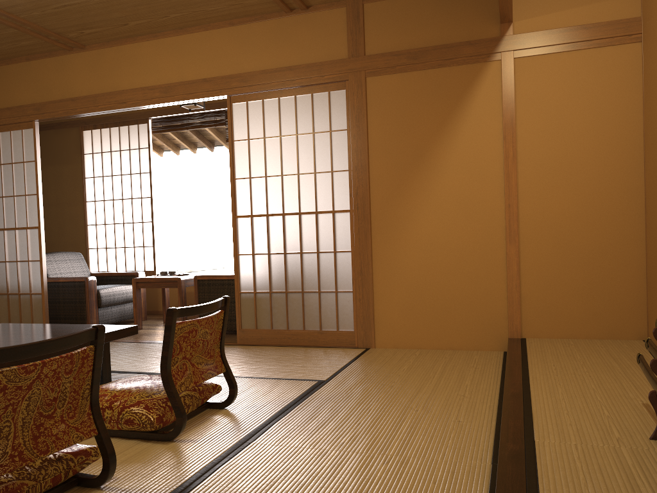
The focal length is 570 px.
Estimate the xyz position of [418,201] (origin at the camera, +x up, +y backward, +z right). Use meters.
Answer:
(0.39, -3.97, 0.62)

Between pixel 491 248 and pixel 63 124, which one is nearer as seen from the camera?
pixel 491 248

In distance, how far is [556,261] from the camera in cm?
370

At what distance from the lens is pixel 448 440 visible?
7.26 feet

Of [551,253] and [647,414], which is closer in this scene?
[647,414]

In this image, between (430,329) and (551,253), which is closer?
(551,253)

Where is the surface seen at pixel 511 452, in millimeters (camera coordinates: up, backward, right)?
(-624, -1821, 586)

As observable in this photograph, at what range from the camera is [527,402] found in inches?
92.7

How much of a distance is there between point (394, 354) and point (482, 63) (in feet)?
6.69

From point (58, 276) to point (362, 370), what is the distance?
3.77m

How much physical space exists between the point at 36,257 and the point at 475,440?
297 inches

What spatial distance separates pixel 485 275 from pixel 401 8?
1932mm

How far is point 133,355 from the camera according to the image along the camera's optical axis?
4184 mm

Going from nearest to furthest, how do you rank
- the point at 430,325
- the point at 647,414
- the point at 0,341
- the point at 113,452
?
the point at 113,452 → the point at 647,414 → the point at 0,341 → the point at 430,325

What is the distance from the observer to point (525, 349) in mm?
3414

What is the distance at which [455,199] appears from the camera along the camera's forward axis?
3888 millimetres

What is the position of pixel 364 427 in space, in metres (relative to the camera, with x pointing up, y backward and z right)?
(-0.71, -2.39, 0.15)

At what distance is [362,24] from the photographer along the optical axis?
13.2 feet

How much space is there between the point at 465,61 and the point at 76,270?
4.44 metres

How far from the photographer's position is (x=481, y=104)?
3.81 meters

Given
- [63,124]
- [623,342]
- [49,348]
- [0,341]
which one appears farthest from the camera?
[63,124]

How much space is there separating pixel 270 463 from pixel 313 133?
273 centimetres

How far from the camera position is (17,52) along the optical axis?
4885 millimetres
